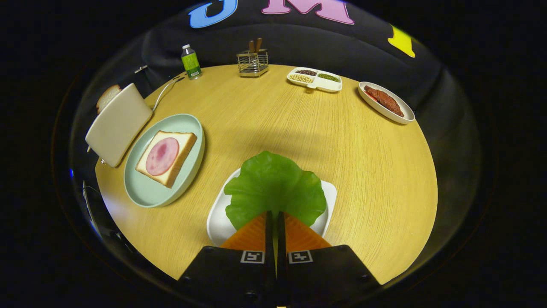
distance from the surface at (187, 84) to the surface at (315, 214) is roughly 626 millimeters
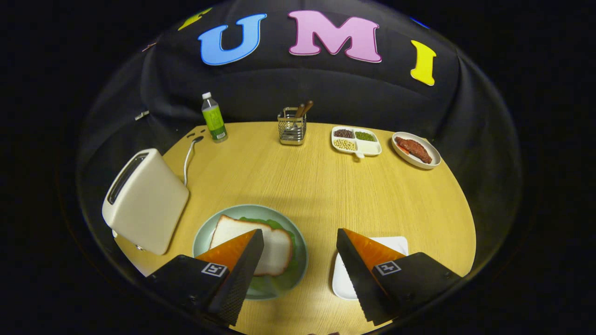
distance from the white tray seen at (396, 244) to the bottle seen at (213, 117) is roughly 623 millimeters
